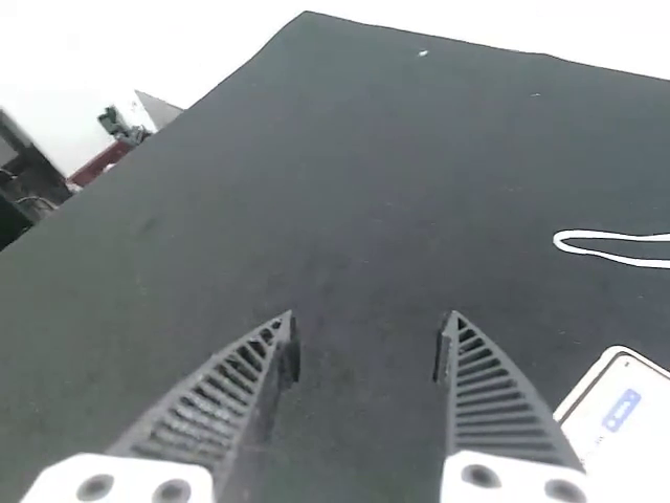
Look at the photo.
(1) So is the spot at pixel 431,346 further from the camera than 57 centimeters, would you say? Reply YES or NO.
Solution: NO
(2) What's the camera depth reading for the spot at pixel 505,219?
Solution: 27.9 centimeters
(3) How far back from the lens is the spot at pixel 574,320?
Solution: 24.0 centimeters
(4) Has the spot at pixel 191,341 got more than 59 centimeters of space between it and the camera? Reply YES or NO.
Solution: NO
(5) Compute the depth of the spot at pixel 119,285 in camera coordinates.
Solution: 33.8 centimeters
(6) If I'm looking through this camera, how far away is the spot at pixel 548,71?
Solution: 32.9 centimeters
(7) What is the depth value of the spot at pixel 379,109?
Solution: 35.3 centimeters
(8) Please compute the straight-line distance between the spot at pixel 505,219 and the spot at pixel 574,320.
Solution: 6.8 centimeters
